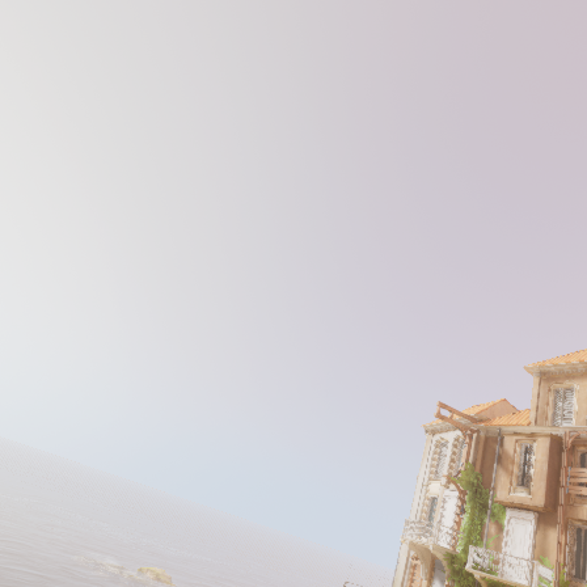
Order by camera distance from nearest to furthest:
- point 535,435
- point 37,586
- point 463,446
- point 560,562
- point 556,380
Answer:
point 560,562
point 535,435
point 556,380
point 463,446
point 37,586

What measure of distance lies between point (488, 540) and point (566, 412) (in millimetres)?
8527

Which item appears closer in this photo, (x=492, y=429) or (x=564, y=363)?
(x=564, y=363)

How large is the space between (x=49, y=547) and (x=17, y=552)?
9026 mm

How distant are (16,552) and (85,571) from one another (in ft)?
26.8

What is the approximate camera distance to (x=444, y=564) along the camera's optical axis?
69.0 feet

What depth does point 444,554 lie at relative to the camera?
2111 centimetres

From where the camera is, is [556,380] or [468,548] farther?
[556,380]

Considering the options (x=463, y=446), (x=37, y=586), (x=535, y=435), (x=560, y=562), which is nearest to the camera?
(x=560, y=562)

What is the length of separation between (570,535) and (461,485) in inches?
240

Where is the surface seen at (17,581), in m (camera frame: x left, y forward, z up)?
(26.20, 39.88, -27.97)

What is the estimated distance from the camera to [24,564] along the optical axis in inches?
1819

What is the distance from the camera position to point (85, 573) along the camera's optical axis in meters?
50.2

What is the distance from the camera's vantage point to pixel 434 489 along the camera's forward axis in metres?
26.6

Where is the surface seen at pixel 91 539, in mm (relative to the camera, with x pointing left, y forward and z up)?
(35971, 74404, -44893)

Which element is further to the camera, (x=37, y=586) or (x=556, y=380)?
(x=37, y=586)

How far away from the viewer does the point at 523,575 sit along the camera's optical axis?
724 inches

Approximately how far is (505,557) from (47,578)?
156ft

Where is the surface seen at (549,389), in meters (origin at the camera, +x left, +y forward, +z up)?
(-15.46, 23.17, -5.91)

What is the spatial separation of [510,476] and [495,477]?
1307 mm

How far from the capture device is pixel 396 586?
24.7 m

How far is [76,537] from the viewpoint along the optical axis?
71297 millimetres

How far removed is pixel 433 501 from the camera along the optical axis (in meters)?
26.5
